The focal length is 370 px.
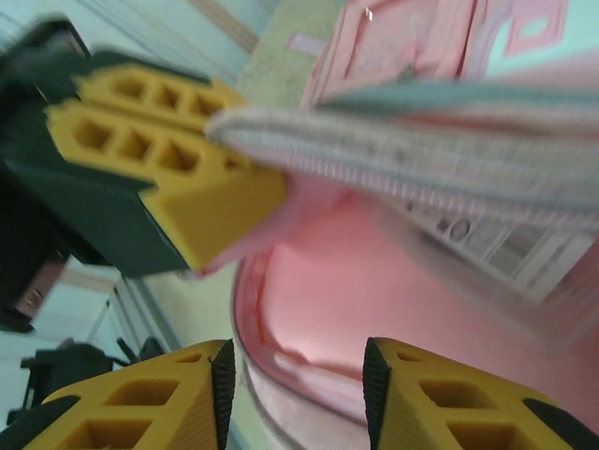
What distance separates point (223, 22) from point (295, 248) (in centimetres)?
57.7

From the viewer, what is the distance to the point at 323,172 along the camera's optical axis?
0.259ft

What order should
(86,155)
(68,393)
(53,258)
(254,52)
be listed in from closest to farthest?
(68,393)
(86,155)
(53,258)
(254,52)

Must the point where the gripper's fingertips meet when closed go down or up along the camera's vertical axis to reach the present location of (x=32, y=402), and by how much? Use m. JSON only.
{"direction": "down", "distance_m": 0.129}

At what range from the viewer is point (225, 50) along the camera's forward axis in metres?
0.656

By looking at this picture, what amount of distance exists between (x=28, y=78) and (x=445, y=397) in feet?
0.470

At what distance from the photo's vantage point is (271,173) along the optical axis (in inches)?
4.07

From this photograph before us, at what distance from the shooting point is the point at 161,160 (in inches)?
3.80

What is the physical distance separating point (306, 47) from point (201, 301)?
372 mm

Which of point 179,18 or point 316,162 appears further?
point 179,18

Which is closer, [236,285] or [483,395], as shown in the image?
[483,395]

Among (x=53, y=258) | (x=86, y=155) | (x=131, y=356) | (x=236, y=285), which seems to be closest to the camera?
(x=86, y=155)

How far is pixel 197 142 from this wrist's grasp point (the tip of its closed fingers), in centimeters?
6.5

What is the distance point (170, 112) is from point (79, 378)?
0.367 meters

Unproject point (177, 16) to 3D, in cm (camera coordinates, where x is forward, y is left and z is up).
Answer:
(59.7, 20.4, 34.1)

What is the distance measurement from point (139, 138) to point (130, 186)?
1.7 centimetres

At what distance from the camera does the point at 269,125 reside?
83mm

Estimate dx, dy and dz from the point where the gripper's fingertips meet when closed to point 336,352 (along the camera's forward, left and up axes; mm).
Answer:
(85, -16, -27)

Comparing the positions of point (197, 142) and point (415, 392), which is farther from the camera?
point (197, 142)

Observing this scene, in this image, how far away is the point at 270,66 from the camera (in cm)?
56.2

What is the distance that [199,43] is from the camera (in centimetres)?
63.0

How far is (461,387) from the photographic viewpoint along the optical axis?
0.071 meters

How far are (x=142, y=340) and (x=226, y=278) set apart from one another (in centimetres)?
19.6

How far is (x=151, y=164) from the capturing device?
94 mm

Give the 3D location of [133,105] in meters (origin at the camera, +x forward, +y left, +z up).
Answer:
(0.104, 0.048, 0.034)

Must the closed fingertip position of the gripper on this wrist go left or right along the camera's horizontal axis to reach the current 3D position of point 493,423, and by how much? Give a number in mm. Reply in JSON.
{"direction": "right", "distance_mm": 30}

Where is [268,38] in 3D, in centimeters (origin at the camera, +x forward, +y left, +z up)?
(60.5, 5.5, 30.8)
